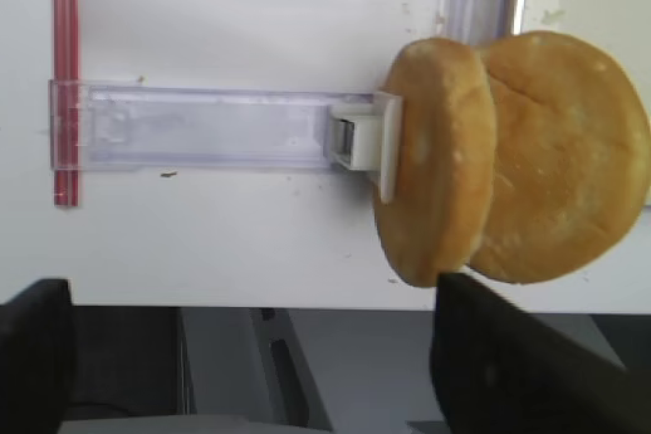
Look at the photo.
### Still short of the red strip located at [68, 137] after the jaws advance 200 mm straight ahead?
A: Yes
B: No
B

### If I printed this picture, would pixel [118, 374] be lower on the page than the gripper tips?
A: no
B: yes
B

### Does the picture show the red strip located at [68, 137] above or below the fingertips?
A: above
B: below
A

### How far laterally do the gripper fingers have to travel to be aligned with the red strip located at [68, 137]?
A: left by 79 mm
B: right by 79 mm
A

